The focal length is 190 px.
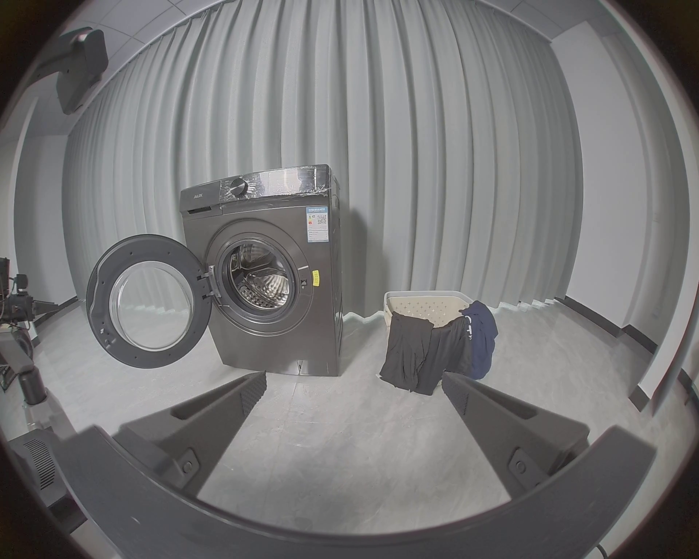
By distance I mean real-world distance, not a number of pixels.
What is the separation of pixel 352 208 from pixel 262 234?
2.152 feet

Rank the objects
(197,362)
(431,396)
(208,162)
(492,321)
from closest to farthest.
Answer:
(492,321) → (431,396) → (197,362) → (208,162)

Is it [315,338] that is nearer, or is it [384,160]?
[315,338]

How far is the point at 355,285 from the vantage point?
1.23 m

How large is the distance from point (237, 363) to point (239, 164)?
1.12 metres

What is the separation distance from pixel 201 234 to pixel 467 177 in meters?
1.40

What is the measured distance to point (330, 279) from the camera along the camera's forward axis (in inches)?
24.72

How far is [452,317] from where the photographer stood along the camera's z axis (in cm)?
83.3

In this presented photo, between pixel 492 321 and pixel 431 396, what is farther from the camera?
pixel 431 396

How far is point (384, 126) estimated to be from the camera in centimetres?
94.5

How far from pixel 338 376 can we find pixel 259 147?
1315mm

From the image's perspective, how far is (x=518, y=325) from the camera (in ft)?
3.50

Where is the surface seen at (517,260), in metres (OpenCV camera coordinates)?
(1.309, -0.149, 1.175)

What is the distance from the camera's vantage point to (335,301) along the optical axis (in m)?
0.68

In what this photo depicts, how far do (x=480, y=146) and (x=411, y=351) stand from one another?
4.356 feet

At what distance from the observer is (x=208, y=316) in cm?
62.9

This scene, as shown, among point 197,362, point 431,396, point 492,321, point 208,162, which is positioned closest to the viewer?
point 492,321

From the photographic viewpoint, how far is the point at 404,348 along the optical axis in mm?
579

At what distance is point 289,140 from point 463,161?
3.457 feet

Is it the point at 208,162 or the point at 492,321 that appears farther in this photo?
the point at 208,162

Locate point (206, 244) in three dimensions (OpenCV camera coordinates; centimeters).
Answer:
(-53.6, -13.2, 59.9)

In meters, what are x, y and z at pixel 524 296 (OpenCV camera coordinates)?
(1.510, 0.150, 1.272)

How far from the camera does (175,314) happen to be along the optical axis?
1.698ft
